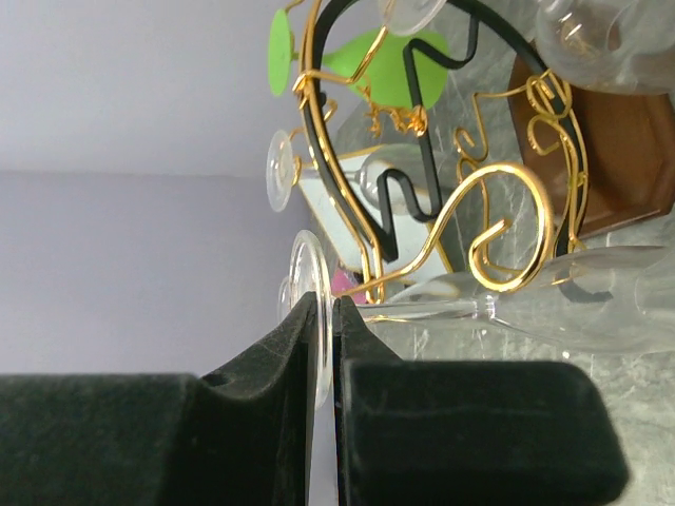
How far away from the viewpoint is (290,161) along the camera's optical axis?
0.333 metres

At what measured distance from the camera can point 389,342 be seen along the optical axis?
71.8 cm

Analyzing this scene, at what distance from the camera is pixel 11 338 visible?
75.3cm

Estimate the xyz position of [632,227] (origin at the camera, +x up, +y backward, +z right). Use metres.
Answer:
(0.020, -0.357, 0.249)

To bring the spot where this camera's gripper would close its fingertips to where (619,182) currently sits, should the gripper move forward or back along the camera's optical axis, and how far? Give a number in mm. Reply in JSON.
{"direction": "forward", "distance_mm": 201}

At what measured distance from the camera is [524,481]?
2.9 centimetres

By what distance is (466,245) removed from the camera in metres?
0.542

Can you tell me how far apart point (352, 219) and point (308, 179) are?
0.443 m

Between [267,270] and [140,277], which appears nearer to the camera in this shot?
[140,277]

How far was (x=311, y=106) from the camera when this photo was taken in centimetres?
24.7

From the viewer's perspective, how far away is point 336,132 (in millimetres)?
882

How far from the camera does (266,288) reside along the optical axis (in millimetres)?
977

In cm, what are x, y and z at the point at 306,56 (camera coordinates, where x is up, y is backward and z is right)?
(11.9, -25.4, -2.4)

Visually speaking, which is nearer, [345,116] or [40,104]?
[40,104]

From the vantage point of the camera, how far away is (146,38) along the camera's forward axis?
556mm

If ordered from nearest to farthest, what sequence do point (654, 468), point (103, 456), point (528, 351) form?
point (103, 456)
point (654, 468)
point (528, 351)

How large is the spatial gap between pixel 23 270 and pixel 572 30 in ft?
3.104

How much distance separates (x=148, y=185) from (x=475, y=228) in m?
0.735

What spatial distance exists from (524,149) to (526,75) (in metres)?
0.076

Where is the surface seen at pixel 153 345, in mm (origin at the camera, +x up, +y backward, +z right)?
(-196, -848, -395)

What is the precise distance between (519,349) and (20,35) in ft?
2.378

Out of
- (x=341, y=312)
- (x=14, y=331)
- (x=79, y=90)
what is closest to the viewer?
(x=341, y=312)

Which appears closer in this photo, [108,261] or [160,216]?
[108,261]

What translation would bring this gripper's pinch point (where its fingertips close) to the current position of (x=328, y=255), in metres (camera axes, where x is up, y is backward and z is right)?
(0.004, -0.788, -0.035)

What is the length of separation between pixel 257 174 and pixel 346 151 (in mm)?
283

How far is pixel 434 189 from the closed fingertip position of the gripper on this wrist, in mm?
155

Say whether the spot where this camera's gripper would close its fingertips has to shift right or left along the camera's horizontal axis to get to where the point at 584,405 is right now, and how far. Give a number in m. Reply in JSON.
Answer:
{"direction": "right", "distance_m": 0.022}
